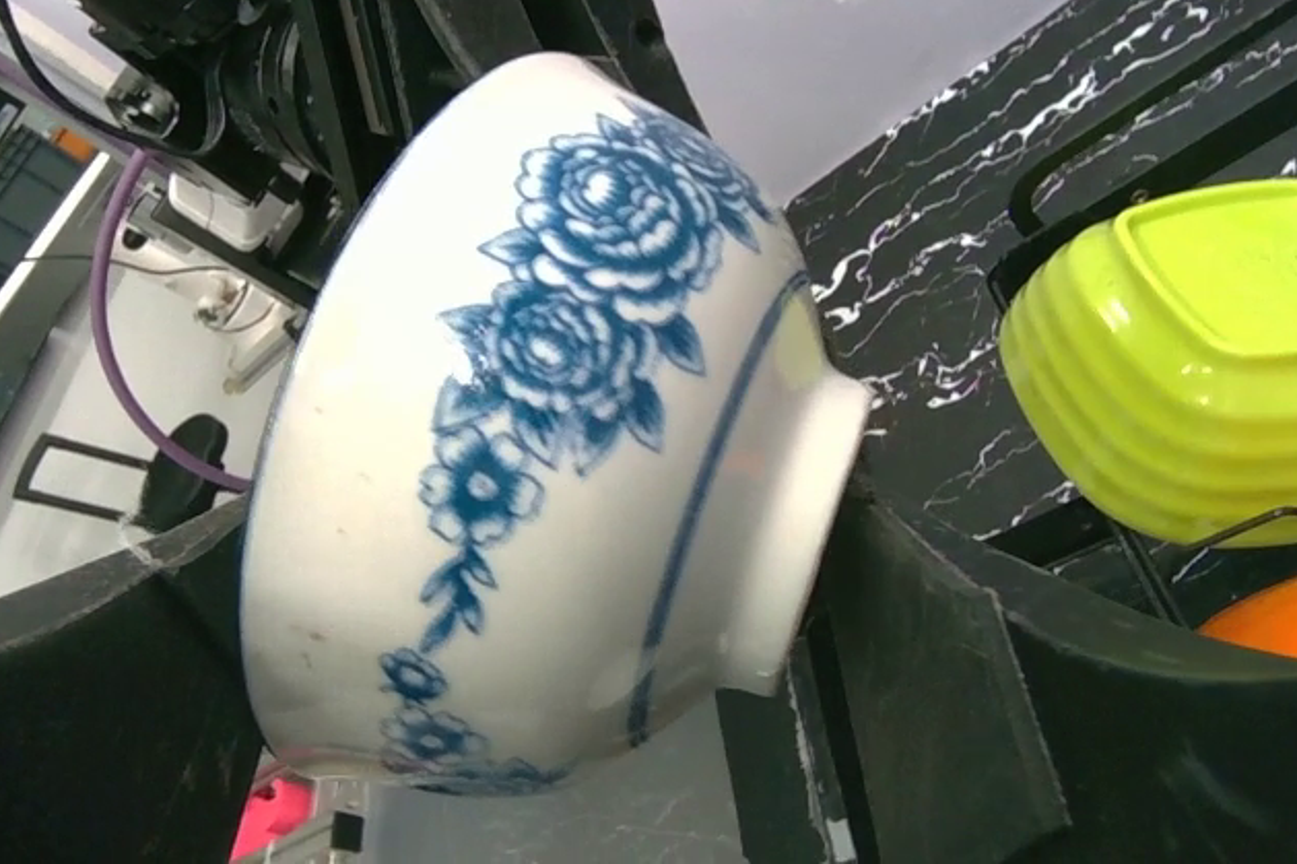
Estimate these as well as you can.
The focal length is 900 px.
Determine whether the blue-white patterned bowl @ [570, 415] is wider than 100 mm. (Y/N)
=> N
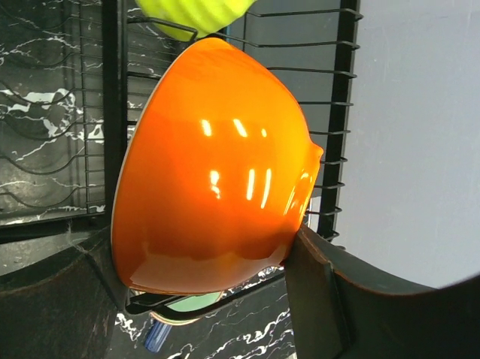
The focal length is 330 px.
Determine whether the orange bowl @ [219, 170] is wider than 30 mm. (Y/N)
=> Y
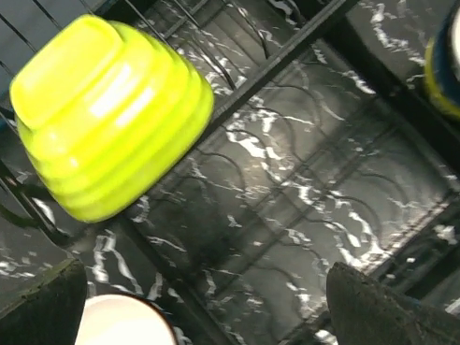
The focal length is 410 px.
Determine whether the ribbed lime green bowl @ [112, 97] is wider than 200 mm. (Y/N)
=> N
